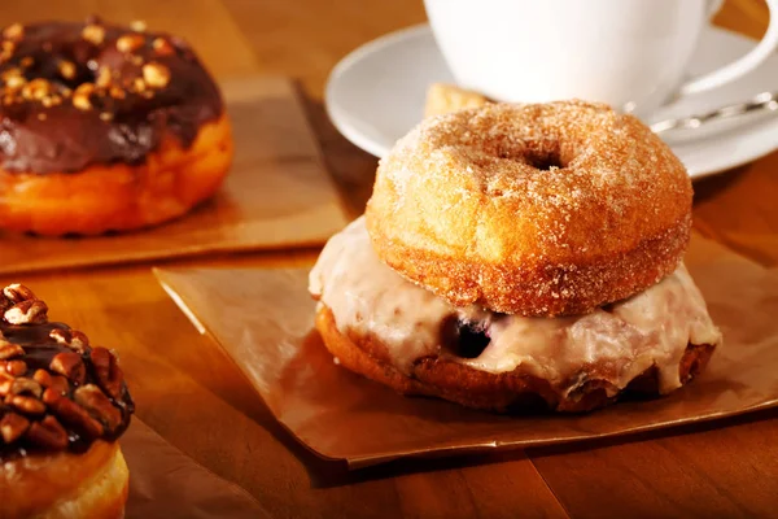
Estimate the actual length of the sugar-coated donut at column 532, row 208. In m, please. Roughly is fine. Reply in plain English. Answer: Best guess, 0.08 m.
